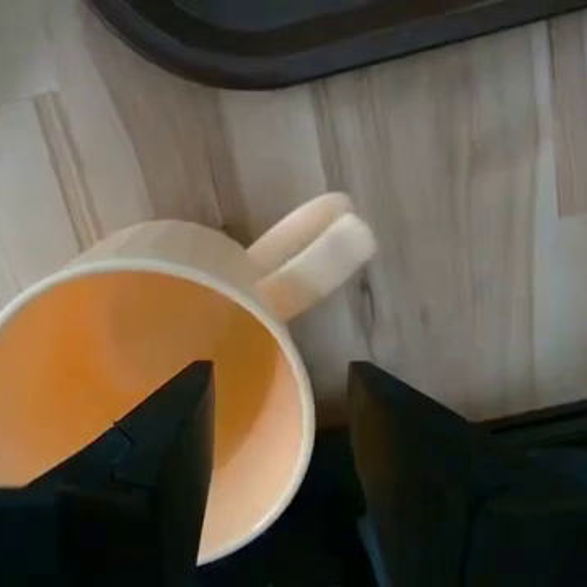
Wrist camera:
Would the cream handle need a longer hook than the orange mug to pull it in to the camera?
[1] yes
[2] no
[2] no

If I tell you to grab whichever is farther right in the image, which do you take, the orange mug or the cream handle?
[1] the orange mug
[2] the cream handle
[2] the cream handle

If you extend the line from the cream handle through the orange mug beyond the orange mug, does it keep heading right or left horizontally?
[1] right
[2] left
[2] left

